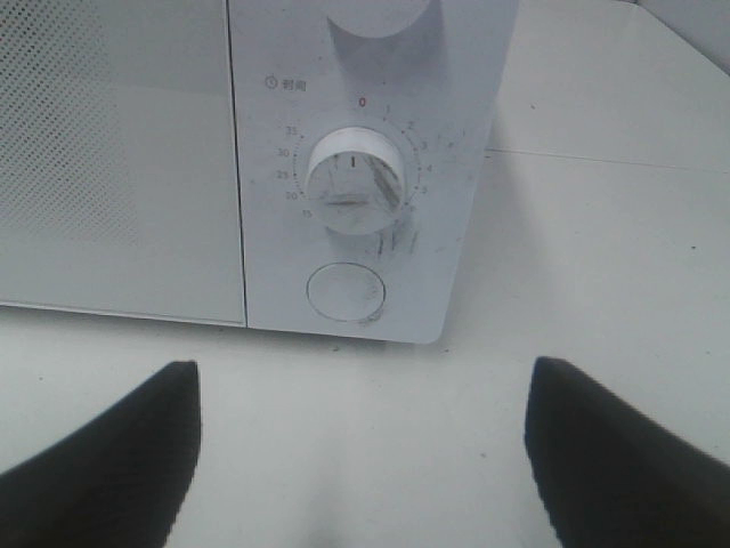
What is the lateral distance, with direction, from the gripper tips to the round button near (346, 291)? (in cm) Use signs: + is right.

-0.6

